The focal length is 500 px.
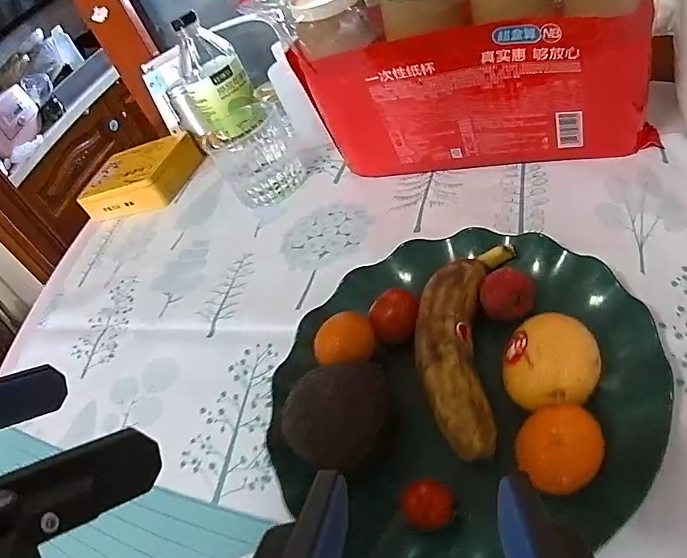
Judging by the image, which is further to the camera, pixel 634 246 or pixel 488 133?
pixel 488 133

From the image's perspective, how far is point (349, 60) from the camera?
0.35 metres

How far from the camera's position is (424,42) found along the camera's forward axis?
33.1cm

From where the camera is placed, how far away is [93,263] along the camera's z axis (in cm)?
59.7

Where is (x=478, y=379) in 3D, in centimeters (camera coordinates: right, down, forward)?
(7.4, 5.5, 25.8)

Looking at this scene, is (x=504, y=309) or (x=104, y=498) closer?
(x=104, y=498)

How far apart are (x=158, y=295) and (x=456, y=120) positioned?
32.9 cm

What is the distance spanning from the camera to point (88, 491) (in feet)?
0.33

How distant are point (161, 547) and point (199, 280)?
0.832 feet

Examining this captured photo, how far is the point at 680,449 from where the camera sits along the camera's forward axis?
0.21m

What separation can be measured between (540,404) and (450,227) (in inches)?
7.52

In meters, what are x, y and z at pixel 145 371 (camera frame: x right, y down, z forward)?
(-0.182, 0.077, 0.415)

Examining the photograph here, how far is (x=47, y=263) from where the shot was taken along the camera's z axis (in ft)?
4.12

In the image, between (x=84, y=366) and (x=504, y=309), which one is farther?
(x=84, y=366)

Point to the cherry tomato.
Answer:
(427, 502)

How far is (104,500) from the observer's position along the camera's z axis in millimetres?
106

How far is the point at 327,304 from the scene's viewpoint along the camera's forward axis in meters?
0.35

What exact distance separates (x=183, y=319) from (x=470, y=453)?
0.994ft
